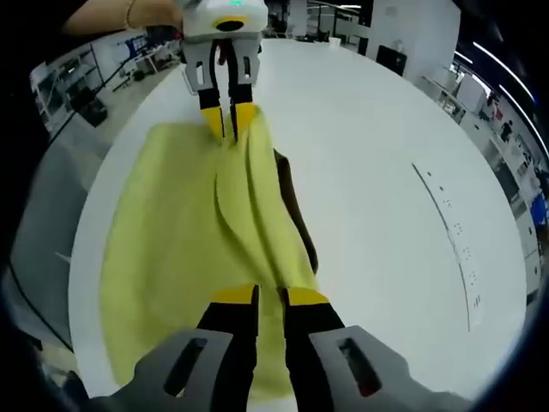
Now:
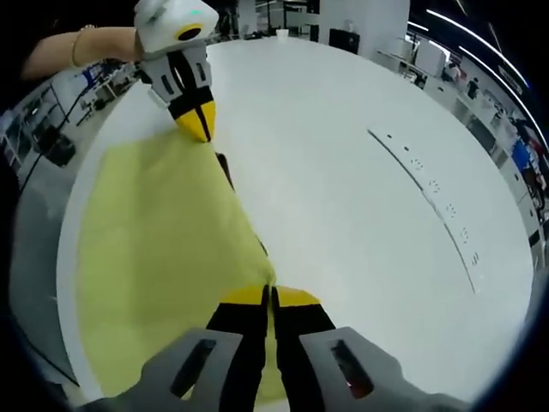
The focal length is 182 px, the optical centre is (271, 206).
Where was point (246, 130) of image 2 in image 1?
[303, 139]
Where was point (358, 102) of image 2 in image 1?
[404, 132]
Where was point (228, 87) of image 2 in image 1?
[282, 89]
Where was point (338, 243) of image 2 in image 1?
[375, 267]
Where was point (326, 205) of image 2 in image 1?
[370, 231]
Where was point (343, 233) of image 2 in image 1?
[381, 259]
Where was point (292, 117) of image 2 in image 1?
[346, 136]
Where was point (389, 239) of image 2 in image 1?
[414, 270]
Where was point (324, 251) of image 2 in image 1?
[363, 273]
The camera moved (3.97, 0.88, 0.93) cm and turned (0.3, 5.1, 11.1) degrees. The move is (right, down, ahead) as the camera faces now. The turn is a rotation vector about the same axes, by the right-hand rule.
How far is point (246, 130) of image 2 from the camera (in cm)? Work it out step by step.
Same point in image 1: (303, 139)
Lens distortion: too large to triangulate
Depth by eye ≈ 23.8 cm
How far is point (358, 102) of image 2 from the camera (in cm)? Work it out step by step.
Same point in image 1: (404, 132)
Lens distortion: too large to triangulate
Depth by eye ≈ 29.0 cm
